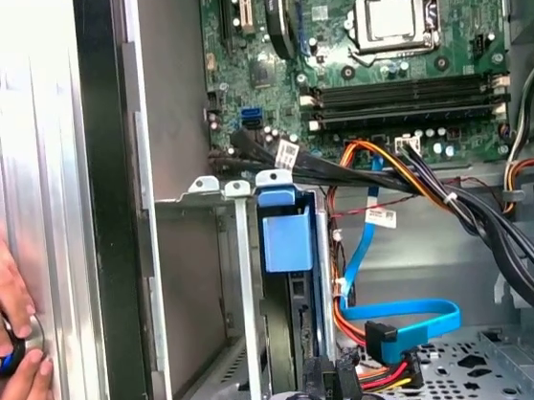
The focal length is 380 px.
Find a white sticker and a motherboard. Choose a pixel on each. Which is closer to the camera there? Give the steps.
White sticker: at (379, 216), depth ≈ 27.1 cm
Motherboard: at (396, 70), depth ≈ 30.2 cm
Compare the depths: 27.1 < 30.2
Answer: white sticker
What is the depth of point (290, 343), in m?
0.186
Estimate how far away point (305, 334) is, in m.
0.187
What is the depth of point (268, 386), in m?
0.190
